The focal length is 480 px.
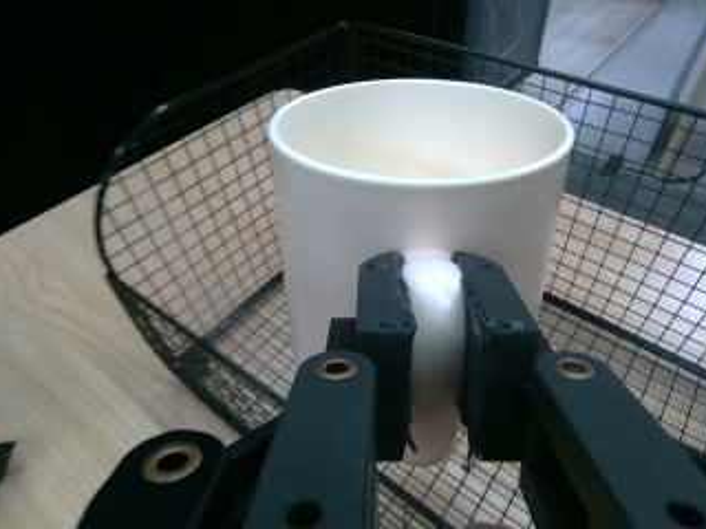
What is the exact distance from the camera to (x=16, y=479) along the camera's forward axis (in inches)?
11.41

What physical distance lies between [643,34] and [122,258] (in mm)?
1578

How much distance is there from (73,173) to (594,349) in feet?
2.327

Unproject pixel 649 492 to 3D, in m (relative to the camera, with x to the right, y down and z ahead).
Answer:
(0.030, 0.023, 0.046)

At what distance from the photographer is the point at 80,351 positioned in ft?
1.145

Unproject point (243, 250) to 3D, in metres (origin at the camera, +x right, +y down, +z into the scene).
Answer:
(-0.085, -0.011, 0.387)

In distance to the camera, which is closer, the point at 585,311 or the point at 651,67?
the point at 585,311

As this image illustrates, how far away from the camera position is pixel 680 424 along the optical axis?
0.885ft

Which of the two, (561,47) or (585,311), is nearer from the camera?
(585,311)

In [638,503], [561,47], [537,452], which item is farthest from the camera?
[561,47]

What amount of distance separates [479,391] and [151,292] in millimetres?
353

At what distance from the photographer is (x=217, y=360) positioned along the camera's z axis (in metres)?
0.216

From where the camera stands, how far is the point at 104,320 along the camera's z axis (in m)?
0.366

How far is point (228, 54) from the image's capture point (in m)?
0.815

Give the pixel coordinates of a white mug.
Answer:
[424, 175]

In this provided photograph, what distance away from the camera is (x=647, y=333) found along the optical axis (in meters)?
0.308

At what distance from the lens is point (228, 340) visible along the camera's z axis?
338mm

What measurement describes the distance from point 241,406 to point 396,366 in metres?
0.250
